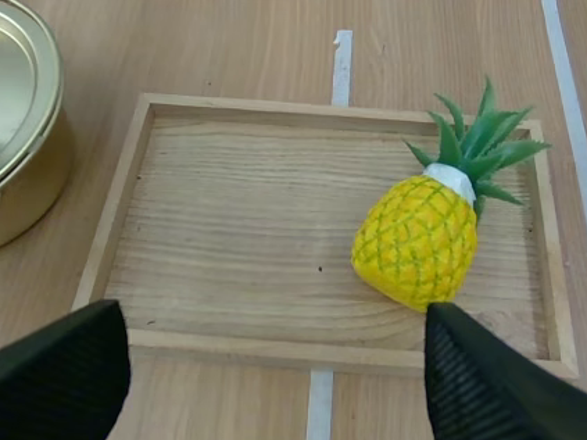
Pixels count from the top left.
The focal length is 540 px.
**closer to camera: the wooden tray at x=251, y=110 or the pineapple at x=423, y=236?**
pineapple

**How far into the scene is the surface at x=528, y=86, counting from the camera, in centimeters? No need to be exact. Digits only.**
37

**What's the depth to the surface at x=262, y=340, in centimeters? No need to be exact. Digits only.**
30

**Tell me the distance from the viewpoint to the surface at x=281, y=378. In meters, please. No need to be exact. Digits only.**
0.29

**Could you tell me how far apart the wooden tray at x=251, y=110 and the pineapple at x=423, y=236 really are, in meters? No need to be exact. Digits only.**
0.15

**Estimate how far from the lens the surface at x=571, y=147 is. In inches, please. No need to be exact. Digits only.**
14

